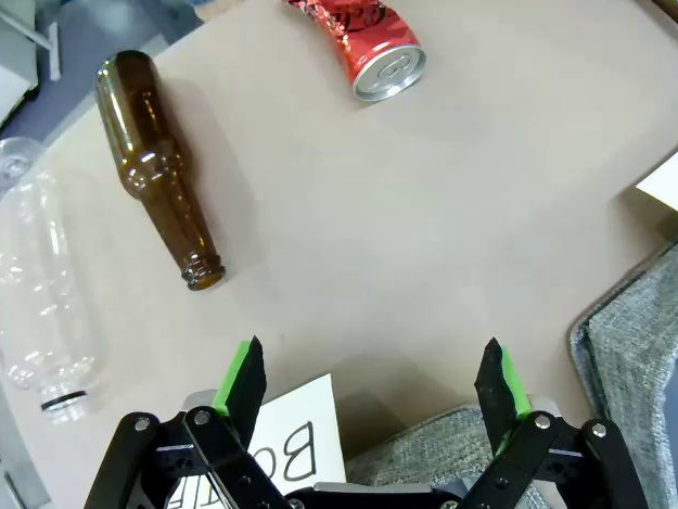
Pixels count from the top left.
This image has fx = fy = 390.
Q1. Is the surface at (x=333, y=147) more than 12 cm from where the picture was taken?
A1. Yes.

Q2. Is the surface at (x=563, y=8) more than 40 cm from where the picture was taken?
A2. No.

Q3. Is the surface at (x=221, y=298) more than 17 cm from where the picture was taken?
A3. Yes.

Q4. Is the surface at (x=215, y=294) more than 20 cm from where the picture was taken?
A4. Yes.

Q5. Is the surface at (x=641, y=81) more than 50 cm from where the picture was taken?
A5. No.

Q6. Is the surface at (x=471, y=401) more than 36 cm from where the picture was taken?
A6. No.

